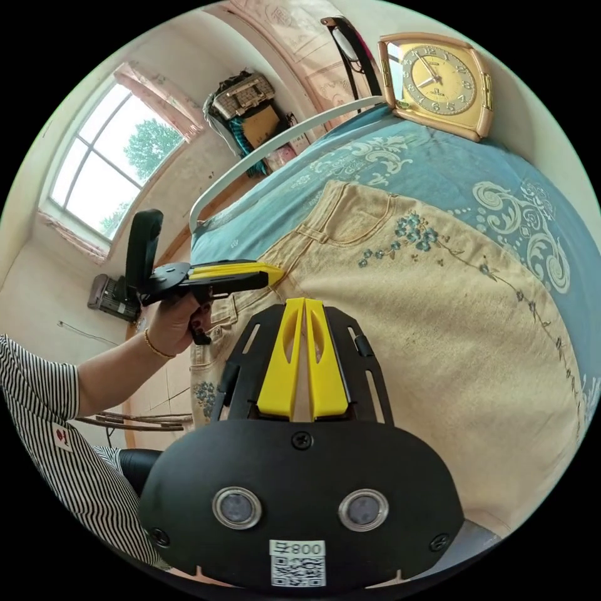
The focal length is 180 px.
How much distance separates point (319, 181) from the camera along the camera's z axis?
1.110 feet

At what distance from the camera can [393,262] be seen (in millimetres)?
181

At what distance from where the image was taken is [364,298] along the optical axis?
7.17 inches

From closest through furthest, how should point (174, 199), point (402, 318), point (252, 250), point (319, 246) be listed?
point (402, 318)
point (319, 246)
point (252, 250)
point (174, 199)

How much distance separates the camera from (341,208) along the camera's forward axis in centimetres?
24.8

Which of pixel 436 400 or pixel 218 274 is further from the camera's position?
pixel 218 274

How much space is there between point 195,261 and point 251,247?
8.88 inches

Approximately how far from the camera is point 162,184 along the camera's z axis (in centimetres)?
152.2

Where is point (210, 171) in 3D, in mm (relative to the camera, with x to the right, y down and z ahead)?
(-1154, -1726, 1707)

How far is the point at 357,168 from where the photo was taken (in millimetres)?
306

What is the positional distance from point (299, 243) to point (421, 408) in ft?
0.853

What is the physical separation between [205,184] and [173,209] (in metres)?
0.549

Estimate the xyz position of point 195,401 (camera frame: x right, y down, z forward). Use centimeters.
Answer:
(-18.2, 16.5, 24.9)

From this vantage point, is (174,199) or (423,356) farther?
(174,199)

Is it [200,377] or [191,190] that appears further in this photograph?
[191,190]

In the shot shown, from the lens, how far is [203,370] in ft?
0.863

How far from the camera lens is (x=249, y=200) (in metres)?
0.443

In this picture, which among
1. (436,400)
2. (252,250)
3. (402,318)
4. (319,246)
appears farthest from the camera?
(252,250)

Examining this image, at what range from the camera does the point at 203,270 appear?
0.612 feet

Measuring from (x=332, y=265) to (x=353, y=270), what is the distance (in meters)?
0.029

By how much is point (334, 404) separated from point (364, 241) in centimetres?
20.3

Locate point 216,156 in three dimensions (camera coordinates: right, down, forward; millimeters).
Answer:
(-1042, -1869, 1579)

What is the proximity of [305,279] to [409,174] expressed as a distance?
294mm
